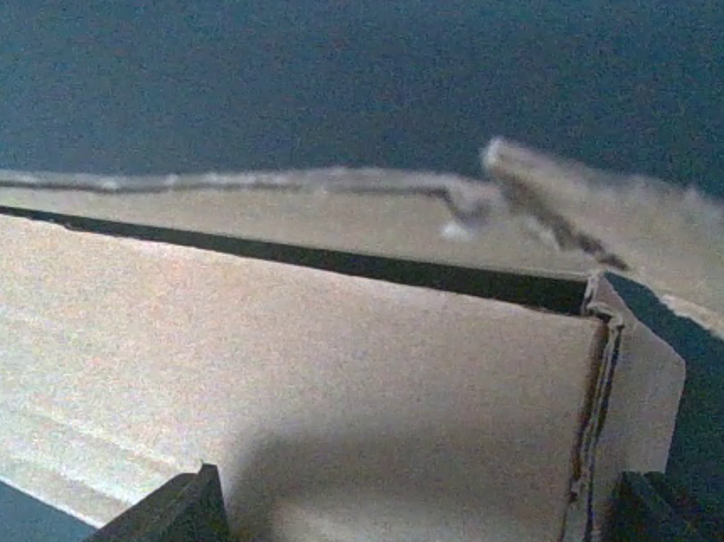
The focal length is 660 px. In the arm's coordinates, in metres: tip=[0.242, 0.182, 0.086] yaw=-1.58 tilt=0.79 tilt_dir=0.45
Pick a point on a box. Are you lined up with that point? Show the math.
Box: pixel (418, 445)
Going straight down, the gripper lands at: (421, 507)
Error right in the picture ≈ 0.006 m
Error up in the picture ≈ 0.009 m
Picture right, in the arm's axes = (cos(yaw), sin(yaw)) = (cos(-1.58), sin(-1.58)) = (-0.009, -1.000)
Picture up, in the arm's axes = (-sin(yaw), cos(yaw)) = (1.000, -0.009)
Move = error right * picture right + error up * picture up = 0.006 * (-0.009, -1.000) + 0.009 * (1.000, -0.009) = (0.009, -0.006) m
Target = tip + move = (0.242, 0.182) + (0.009, -0.006) = (0.251, 0.176) m
Length of the move = sqrt(0.009^2 + (-0.006)^2) = 0.011 m
Lined up (within 0.02 m)? 0.011 < 0.02, so yes
